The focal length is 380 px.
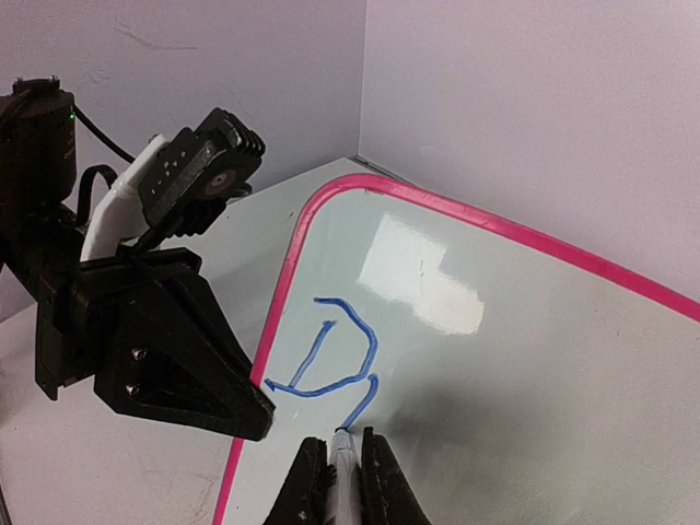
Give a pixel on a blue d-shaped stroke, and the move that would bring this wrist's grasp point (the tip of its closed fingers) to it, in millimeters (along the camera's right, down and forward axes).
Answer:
[373,345], offset (9, -22, 36)

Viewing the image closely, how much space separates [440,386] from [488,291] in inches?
1.43

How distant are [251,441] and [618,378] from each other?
0.15 metres

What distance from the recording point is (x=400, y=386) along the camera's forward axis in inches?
4.98

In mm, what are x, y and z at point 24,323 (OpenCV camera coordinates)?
(-428, 82, 379)

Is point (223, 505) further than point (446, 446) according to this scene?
Yes

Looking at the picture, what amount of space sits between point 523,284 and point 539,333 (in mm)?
17

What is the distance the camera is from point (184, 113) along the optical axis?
46.4 centimetres

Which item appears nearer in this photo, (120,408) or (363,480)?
(363,480)

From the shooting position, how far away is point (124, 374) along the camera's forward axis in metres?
0.14

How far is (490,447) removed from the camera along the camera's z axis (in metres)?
0.11

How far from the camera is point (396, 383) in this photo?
12.7 centimetres

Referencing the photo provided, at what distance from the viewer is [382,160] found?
0.71 meters

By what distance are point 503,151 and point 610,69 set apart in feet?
0.68

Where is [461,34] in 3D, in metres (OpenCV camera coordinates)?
(0.175, -0.334, 0.465)

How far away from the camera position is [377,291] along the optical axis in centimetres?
13.0

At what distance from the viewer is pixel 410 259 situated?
12.5 cm

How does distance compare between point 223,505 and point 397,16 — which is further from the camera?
point 397,16
